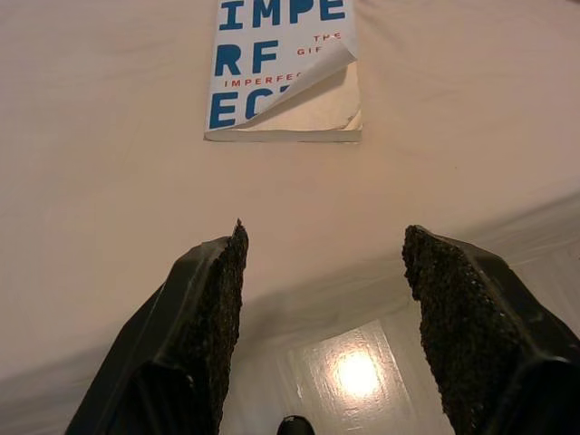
Input: depth of the book @ (282,67)
Roughly is fine.
Output: 268 millimeters
Input: Tell me the distance from the viewpoint to the point at (95,63). Roughly is fine.
Output: 275 millimeters
Input: Please tell me the depth of the point at (308,18) as seen from the camera. Roughly is fine.
Output: 282 millimeters
Input: Please determine how far apart the point at (308,18) and the book @ (282,67) are. Roughly is fine.
Output: 50 millimeters
Input: Find the real distance, not the image one, between the point at (95,63) and the point at (430,270). Roughly is fine.
Output: 288 millimeters
Input: What depth would a depth sensor at the camera report for the point at (507,305)? Roughly is fine.
Output: 65 millimeters
